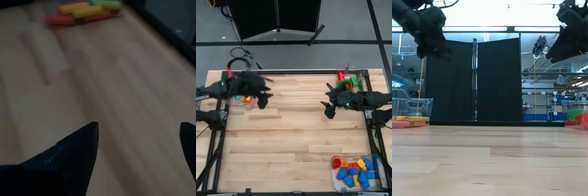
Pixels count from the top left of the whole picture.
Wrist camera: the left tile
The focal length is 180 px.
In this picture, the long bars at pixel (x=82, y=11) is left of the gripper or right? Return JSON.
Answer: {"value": "left"}
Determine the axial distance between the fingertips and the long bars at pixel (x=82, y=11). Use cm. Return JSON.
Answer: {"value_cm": 41.8}
